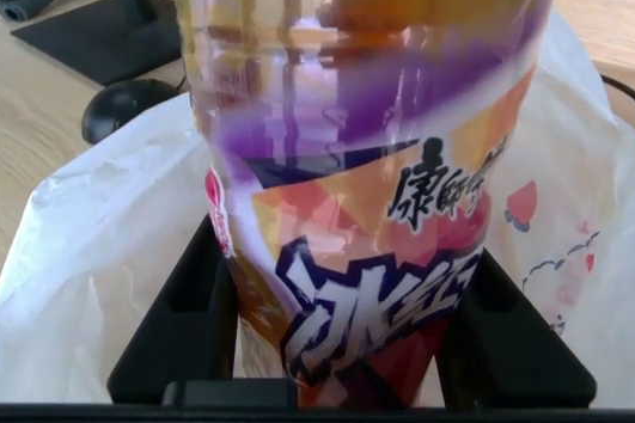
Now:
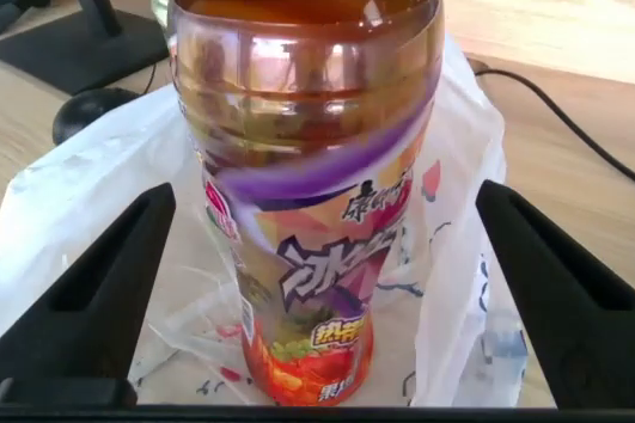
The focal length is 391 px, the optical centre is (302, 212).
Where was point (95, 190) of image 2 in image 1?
[130, 208]
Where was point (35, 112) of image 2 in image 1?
[65, 104]
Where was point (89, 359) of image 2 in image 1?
on the gripper
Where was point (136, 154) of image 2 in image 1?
[179, 165]
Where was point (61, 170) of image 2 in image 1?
[92, 181]
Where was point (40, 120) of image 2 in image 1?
[69, 111]
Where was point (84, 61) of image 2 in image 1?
[117, 48]
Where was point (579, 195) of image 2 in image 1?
out of view
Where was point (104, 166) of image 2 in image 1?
[142, 178]
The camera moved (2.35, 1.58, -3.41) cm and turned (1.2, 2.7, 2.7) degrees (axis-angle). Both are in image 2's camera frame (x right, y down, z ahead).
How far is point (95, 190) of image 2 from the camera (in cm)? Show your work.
Same point in image 1: (130, 208)
Lens distortion: small
Corrected for the turn = (130, 208) rotated by (-1.2, -2.7, -2.7) degrees = (108, 225)
Parallax in y = 225 − 190 = 35 px
Pixels from centre = 225 − 212 = 13 px
Depth = (focal length × move down − pixels from centre × move ahead) / parallax = (391 × 1.58 − 13 × (-3.41)) / 35 = (617.78 − (-44.33)) / 35 = 662.11 / 35 = 18.9 cm
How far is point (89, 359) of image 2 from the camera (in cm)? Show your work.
Same point in image 1: it moves with the camera, so can't triangulate
Depth by eye ≈ 6.9 cm
